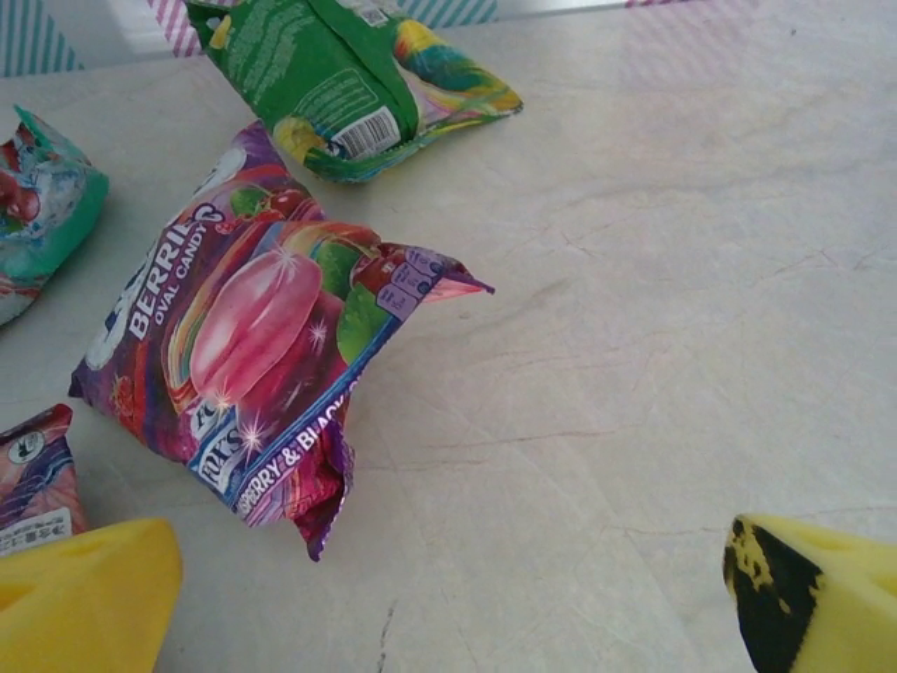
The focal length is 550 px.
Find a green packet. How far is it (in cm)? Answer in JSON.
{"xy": [353, 84], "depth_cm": 26.3}
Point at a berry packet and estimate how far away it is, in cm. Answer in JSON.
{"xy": [229, 354], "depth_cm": 16.0}
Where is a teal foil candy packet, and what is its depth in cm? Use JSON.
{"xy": [53, 192], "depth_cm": 24.6}
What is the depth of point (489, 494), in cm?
17.8
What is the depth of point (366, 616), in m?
0.161
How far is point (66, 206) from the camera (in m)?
0.254
